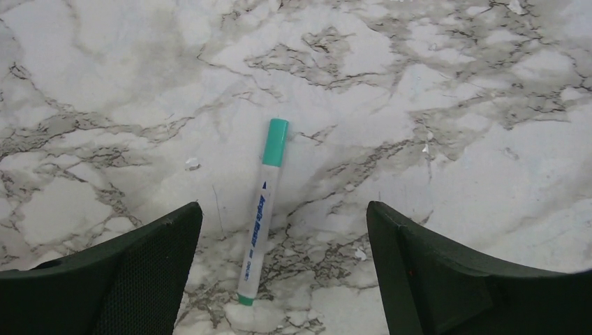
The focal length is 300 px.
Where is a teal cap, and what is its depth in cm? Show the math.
Pixel: (278, 125)
Edges: (271, 165), (280, 119)
Apparent size = sqrt((280 - 271)^2 + (165 - 119)^2) = 47 px
True size: about 3.1 cm
Distance from the camera = focal length * true size / apparent size = 300 * 3.1 / 47 = 19.8 cm
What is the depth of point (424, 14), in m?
0.207
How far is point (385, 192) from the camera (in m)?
0.208
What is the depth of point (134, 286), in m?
0.086
